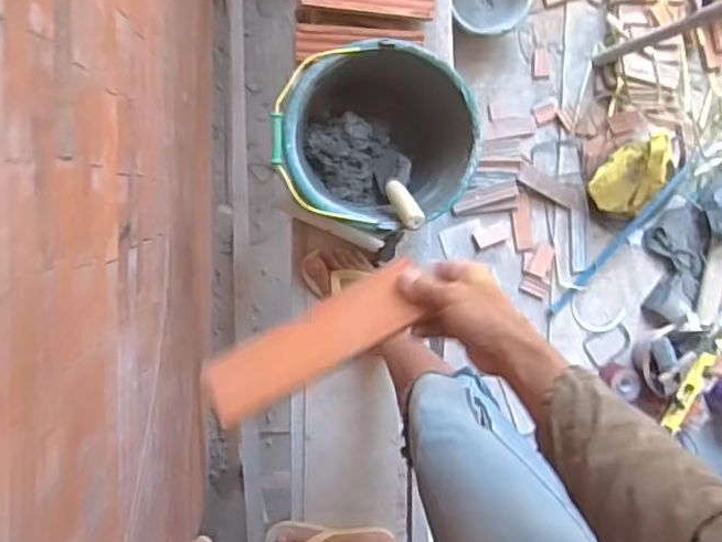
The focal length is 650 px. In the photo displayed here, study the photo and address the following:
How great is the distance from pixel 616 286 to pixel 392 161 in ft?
4.839

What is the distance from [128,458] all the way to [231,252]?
66.3cm

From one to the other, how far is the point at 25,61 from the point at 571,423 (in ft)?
1.876

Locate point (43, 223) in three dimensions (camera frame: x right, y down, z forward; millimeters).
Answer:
(-319, -48, 638)

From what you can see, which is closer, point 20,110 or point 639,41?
point 20,110

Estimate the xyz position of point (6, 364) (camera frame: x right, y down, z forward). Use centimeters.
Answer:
(-31.0, 8.2, 56.0)

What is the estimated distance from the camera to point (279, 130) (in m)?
0.969

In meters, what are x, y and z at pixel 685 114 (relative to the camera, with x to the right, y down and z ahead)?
(1.098, -0.534, 2.217)

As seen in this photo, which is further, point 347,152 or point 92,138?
point 347,152

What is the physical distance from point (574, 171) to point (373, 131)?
132.6 centimetres

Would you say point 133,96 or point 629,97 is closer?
point 133,96

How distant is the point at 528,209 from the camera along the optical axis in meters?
2.247

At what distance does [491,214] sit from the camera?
224.2 cm

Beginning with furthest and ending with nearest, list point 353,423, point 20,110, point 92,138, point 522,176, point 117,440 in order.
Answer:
1. point 522,176
2. point 353,423
3. point 117,440
4. point 92,138
5. point 20,110

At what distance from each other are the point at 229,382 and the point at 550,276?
1842 millimetres

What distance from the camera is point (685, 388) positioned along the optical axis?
2.206m

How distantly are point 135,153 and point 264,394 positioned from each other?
566 mm

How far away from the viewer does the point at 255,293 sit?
2.161 metres

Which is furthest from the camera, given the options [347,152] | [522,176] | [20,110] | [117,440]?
[522,176]

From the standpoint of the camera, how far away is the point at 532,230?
7.443 ft

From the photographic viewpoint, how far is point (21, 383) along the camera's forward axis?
59.6 centimetres

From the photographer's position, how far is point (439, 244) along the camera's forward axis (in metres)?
2.254

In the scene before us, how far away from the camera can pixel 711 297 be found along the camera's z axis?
2285 millimetres
